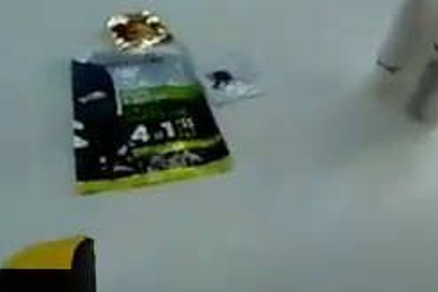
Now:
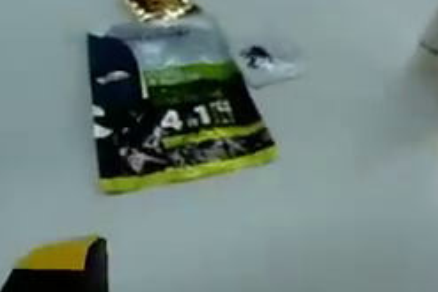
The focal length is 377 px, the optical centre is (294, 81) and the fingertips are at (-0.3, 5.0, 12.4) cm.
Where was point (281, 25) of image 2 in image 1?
[245, 50]
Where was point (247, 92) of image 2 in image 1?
[209, 110]
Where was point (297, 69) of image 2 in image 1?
[257, 90]
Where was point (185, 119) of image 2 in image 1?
[152, 133]
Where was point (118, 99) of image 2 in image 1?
[96, 115]
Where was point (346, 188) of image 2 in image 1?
[297, 194]
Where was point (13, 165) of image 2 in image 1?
[3, 171]
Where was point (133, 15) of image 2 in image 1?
[114, 43]
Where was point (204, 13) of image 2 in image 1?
[176, 41]
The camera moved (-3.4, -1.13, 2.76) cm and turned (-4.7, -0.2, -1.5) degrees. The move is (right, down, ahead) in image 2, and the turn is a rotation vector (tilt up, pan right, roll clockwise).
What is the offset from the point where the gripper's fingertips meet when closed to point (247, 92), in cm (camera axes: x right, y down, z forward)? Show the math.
Same point in image 1: (209, 110)
Lens distortion: small
Without the rotation = (209, 110) rotated by (4.7, 0.2, 1.5) degrees = (210, 77)
Disparity in x = 210 − 247 = -37 px
Pixels from centre = 210 − 294 = -84 px
Depth = (focal length × move right − pixels from centre × move ahead) ÷ disparity = (377 × (-3.4) − (-84) × 2.76) ÷ (-37) = (-1281.8 − (-231.84)) ÷ (-37) = -1049.96 ÷ (-37) = 28.4 cm
Right of the camera = (x − centre x) × depth ÷ focal length = (247 − 294) × 28.4 ÷ 377 = -3.5 cm
Down from the camera = (y − centre y) × depth ÷ focal length = (92 − 81) × 28.4 ÷ 377 = 0.8 cm
Offset = (right, down, depth) − fingertips = (-3.5, 0.8, 28.4) − (-0.3, 5.0, 12.4) = (-3.2, -4.2, 16.0) cm
Between the fingers? no
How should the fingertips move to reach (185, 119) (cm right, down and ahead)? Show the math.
Same point in image 1: (152, 133)
Lens distortion: too large to triangulate
Estimated depth ≈ 24.8 cm
Right of the camera ≈ -7.4 cm
Down from the camera ≈ 2.6 cm
Offset = (right, down, depth) − fingertips = (-7.4, 2.6, 24.8) − (-0.3, 5.0, 12.4) = (-7.1, -2.4, 12.4) cm
Between the fingers? no
